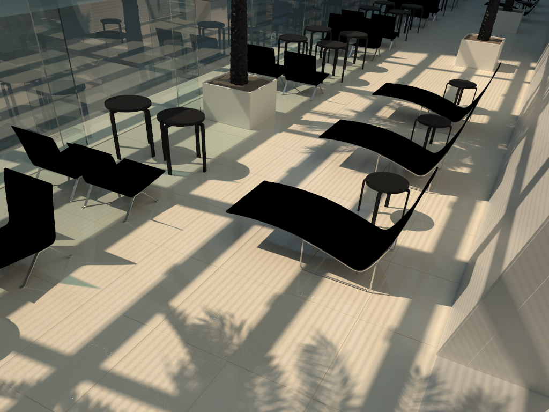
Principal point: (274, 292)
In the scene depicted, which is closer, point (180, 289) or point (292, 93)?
point (180, 289)

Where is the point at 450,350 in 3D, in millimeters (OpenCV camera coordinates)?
(1600, 517, 4245)

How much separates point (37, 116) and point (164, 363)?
14.8ft

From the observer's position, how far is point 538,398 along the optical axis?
4.02m

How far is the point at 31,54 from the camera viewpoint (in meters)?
6.12

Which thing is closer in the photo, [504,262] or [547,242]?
[547,242]

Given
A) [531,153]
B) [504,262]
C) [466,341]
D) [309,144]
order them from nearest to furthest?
1. [504,262]
2. [466,341]
3. [531,153]
4. [309,144]

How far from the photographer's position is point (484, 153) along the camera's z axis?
320 inches

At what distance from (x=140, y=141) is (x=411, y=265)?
5.03 meters

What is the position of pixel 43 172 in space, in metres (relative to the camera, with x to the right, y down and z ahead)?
(-3.36, -1.75, 6.79)

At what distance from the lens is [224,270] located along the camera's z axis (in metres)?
5.20

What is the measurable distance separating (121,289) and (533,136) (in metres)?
5.45

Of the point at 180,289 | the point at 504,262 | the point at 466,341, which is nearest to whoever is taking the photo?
the point at 504,262

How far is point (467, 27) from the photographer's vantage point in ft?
56.6

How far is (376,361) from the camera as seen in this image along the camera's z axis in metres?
4.26

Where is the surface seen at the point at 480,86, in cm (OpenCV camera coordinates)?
(499, -502, 1135)

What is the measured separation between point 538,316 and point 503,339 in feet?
1.21

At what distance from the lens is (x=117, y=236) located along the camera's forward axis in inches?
221

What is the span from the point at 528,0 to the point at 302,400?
2572 cm

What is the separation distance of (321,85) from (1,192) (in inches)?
291

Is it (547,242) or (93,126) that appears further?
(93,126)

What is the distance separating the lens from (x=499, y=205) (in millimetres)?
5595

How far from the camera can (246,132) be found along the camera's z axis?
8.35 m
